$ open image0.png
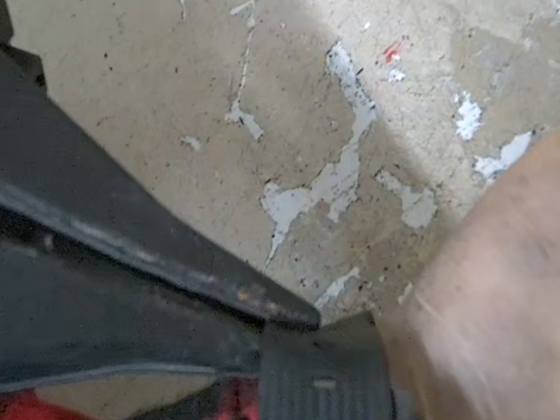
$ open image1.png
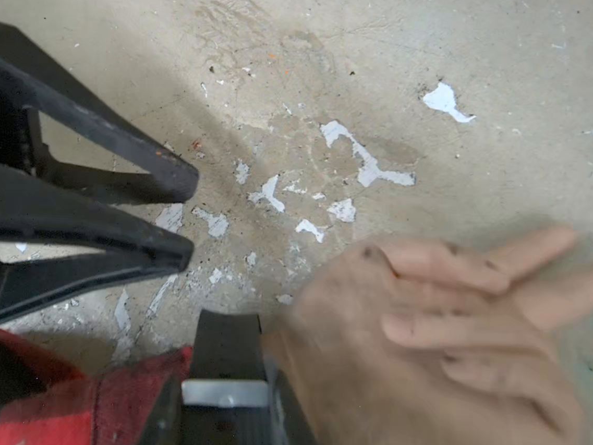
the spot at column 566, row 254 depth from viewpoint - 22.7 cm
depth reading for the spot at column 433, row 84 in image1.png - 25.1 cm
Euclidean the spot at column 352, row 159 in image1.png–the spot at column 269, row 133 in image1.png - 5.3 cm
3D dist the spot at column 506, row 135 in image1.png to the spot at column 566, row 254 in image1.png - 7.0 cm
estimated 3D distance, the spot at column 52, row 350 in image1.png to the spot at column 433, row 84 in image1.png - 27.7 cm
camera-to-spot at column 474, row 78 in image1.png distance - 25.5 cm
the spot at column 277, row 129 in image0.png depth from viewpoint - 20.6 cm
